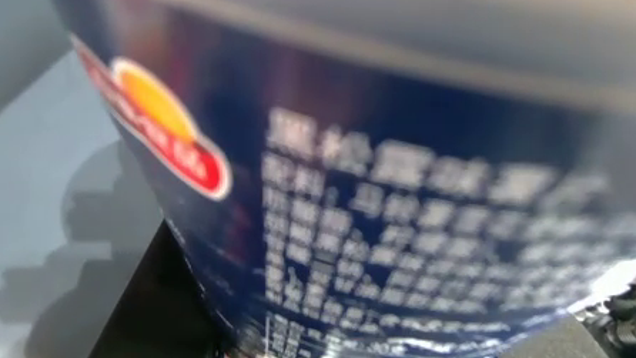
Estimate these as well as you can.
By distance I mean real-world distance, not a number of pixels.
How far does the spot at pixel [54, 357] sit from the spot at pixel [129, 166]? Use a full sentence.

The spot at pixel [54, 357] lies at a distance from the spot at pixel [129, 166] of about 0.092 m.

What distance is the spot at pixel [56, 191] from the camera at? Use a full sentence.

From the look of it, the spot at pixel [56, 191] is 0.215 m from the camera.

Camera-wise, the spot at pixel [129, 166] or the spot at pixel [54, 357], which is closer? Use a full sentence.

Between the spot at pixel [129, 166] and the spot at pixel [54, 357], the one that comes first in depth is the spot at pixel [54, 357].

